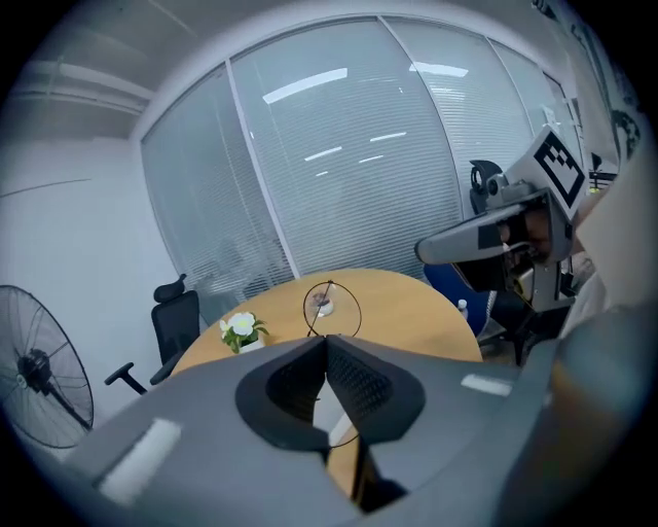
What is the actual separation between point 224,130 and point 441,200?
140.4 centimetres

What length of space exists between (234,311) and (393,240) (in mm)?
978

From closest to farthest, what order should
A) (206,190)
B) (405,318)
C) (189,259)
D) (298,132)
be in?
(405,318) → (298,132) → (206,190) → (189,259)

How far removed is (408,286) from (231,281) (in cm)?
113.0

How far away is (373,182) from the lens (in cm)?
76.8

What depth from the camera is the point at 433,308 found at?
38.1cm

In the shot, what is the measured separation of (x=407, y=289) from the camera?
1.657ft

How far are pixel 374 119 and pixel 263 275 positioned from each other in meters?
1.160

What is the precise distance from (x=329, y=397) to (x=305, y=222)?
2.619ft

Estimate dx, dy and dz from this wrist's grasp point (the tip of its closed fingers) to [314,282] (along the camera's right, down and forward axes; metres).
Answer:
(-0.073, 0.060, 0.703)

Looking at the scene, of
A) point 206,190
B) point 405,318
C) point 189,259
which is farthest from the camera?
point 189,259

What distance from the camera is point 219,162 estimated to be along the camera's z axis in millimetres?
770

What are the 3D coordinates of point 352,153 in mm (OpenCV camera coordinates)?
(138, -574, 726)

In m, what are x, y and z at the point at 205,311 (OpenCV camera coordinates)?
(-1.118, 0.464, 1.183)

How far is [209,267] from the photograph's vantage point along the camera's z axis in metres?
1.022

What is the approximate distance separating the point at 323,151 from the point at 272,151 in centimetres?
28.5

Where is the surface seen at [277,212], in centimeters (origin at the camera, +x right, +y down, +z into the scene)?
(-28.4, -28.2, 85.2)

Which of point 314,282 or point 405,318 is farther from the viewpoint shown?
point 314,282

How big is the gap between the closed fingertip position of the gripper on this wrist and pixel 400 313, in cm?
38.0

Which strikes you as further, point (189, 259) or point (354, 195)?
point (189, 259)

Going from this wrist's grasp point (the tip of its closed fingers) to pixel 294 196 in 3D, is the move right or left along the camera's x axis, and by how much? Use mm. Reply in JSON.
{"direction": "left", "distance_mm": 185}

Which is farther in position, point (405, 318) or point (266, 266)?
point (266, 266)

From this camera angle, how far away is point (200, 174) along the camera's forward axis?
2.614 ft

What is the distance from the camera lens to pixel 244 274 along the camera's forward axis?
39.97 inches

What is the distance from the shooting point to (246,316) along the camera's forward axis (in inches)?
14.67

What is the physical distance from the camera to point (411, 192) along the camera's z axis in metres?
0.767

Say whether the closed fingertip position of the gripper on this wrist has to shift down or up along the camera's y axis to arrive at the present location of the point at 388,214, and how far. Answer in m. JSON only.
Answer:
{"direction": "up", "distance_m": 0.316}
